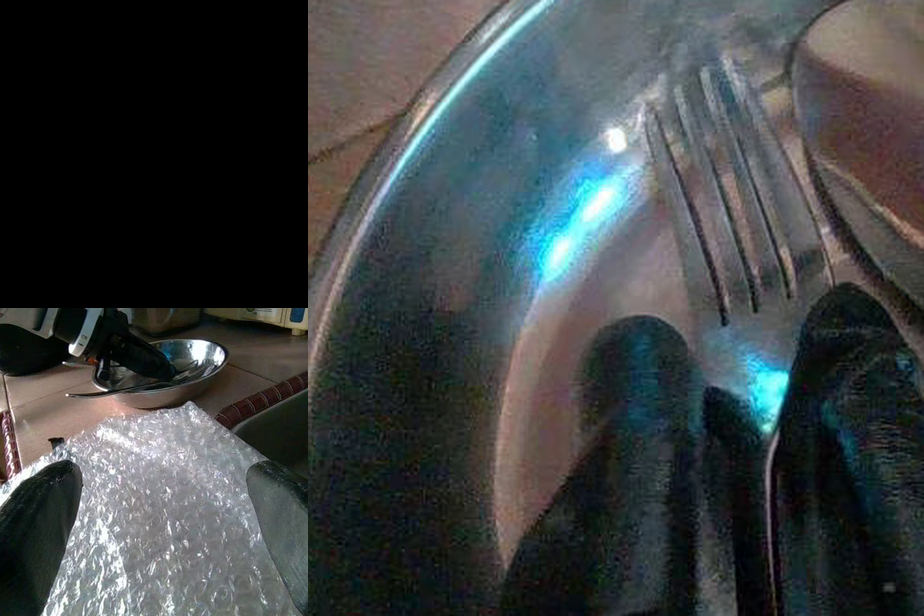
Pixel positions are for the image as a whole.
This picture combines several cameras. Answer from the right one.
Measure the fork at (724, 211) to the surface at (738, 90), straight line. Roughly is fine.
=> 1 inch
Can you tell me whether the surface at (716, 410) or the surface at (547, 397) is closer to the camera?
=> The surface at (716, 410)
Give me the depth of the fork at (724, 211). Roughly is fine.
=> 5 inches
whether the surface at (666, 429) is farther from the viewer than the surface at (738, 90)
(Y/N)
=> N
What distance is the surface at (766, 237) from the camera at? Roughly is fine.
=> 4 inches
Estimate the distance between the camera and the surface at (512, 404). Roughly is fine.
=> 5 inches
